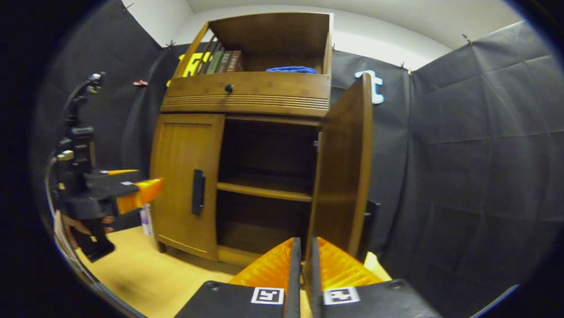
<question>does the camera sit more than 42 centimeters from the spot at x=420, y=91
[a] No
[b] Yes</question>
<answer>[b]</answer>
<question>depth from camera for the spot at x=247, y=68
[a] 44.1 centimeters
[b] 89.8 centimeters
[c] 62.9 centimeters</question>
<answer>[b]</answer>
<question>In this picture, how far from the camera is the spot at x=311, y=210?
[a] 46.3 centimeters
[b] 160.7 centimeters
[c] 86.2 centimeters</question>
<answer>[a]</answer>
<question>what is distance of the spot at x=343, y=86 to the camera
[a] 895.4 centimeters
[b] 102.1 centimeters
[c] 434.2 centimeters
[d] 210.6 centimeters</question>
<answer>[b]</answer>
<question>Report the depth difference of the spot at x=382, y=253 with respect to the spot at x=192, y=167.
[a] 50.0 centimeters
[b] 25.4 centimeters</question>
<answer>[a]</answer>
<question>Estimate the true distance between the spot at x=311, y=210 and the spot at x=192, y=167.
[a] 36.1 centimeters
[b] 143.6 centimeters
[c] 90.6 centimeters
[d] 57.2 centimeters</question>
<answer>[a]</answer>
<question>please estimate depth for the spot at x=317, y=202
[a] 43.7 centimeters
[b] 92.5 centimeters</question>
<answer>[a]</answer>
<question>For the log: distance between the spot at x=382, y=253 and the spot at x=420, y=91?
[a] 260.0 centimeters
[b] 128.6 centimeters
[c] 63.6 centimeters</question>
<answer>[b]</answer>
